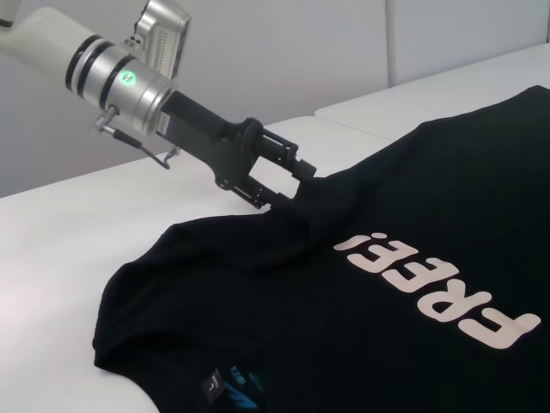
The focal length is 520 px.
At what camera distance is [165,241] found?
0.48 metres

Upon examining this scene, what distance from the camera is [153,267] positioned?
456 millimetres

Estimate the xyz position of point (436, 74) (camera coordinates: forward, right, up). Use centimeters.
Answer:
(100.6, 30.1, 25.7)

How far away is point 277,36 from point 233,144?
439mm

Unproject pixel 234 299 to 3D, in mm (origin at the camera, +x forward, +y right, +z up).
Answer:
(406, -36, -71)

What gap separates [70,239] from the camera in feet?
1.82

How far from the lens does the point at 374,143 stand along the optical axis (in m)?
0.70

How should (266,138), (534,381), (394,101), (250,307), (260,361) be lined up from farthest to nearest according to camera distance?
(394,101)
(266,138)
(250,307)
(260,361)
(534,381)

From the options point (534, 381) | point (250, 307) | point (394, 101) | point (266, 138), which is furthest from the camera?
point (394, 101)

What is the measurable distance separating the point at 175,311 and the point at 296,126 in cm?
49.3

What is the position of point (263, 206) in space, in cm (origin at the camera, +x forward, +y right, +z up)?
(54.9, -1.8, 0.2)

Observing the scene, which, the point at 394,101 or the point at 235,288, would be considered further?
the point at 394,101

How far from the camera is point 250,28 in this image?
2.658 feet

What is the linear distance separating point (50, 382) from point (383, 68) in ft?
2.56

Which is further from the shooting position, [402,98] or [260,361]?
[402,98]

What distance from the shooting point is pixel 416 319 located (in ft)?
1.16

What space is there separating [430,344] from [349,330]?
53 millimetres

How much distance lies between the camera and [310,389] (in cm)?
30.9

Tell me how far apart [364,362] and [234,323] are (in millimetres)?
102

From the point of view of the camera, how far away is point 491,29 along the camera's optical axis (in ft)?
3.35

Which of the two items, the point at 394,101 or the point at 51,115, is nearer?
the point at 51,115

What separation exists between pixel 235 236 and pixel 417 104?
48.1 centimetres

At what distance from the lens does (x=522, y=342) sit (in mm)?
319
